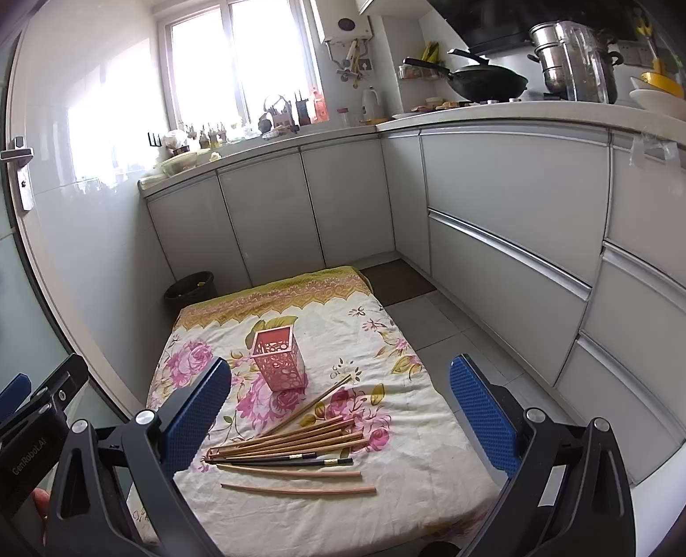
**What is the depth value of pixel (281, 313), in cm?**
73.7

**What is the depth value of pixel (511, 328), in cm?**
71.6

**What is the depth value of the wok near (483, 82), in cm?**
68.1

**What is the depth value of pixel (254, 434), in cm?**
40.4

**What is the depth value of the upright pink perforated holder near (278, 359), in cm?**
45.7

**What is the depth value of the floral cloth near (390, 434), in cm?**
37.0

